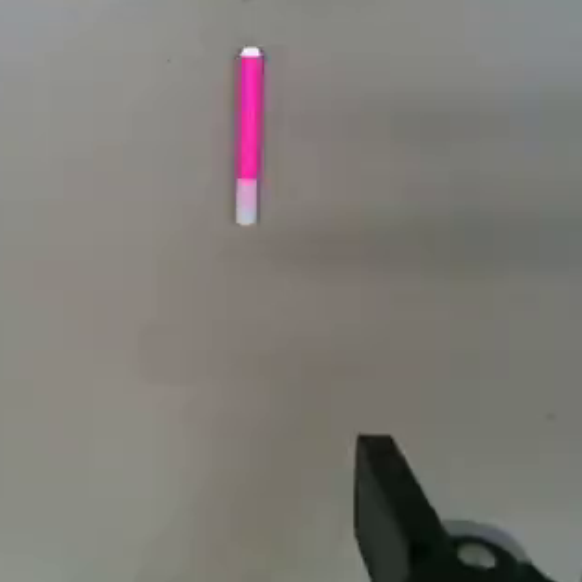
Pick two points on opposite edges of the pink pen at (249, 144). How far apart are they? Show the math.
True span ≈ 13.3 cm
Edges: (247, 224), (252, 47)
Span in the image = √((252 − 247)² + (224 − 47)²) = 177 px
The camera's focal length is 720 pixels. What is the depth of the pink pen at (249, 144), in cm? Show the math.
Distance = focal length × true span / span in the image = 720 × 13.3 / 177 = 54.1 cm
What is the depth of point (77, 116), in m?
0.553
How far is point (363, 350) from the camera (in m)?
0.589
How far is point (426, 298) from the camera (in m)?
0.576
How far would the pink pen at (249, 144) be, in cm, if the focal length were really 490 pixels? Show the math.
Distance = focal length × true span / span in the image = 490 × 13.3 / 177 = 36.8 cm
